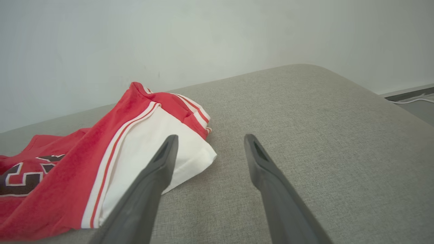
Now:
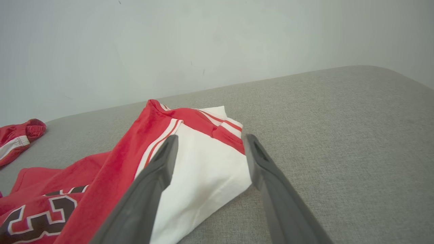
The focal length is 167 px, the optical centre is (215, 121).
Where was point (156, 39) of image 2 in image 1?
[103, 44]
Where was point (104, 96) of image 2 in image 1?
[50, 106]
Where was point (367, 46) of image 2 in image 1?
[304, 47]
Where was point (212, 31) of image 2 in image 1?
[162, 35]
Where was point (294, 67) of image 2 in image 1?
[243, 68]
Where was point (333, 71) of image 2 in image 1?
[272, 70]
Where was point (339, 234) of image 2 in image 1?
[253, 212]
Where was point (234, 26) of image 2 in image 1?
[182, 30]
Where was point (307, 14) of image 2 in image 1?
[249, 19]
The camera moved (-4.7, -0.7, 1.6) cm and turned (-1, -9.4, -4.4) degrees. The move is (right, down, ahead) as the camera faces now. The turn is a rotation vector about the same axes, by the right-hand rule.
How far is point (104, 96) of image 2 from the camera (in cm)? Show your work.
In image 1: (50, 106)
Lens distortion: too large to triangulate
Depth by eye ~ 61.2 cm
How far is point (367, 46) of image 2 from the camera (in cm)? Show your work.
In image 1: (304, 47)
Lens distortion: too large to triangulate
Depth by eye ~ 45.7 cm
